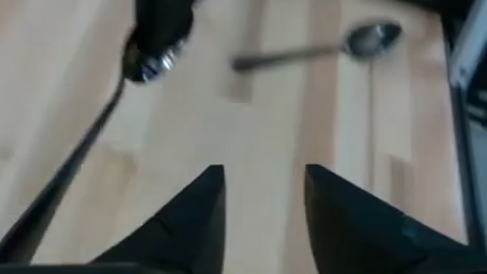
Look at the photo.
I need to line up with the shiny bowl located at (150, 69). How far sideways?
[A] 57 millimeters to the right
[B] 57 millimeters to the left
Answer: [B] 57 millimeters to the left
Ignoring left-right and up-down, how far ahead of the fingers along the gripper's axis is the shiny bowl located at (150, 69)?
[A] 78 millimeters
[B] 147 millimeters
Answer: [B] 147 millimeters
